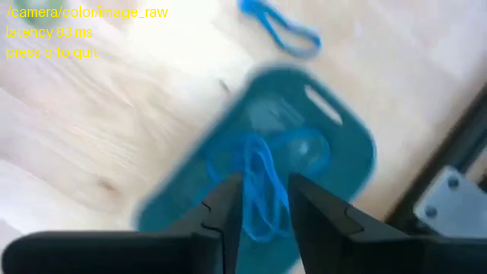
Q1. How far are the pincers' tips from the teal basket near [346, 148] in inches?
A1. 4.0 inches

